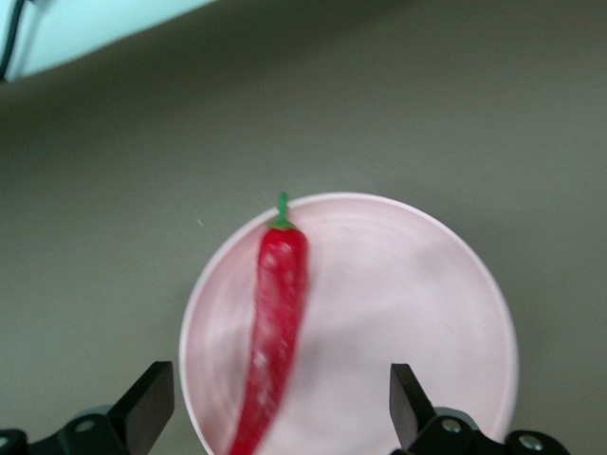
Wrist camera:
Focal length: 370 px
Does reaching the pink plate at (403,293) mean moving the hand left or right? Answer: Right.
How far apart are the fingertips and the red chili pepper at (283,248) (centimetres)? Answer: 7.1 centimetres.
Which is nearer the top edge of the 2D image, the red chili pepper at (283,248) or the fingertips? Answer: The red chili pepper at (283,248).
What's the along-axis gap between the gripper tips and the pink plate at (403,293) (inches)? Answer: 3.0 inches.
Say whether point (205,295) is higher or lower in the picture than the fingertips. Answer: Higher.
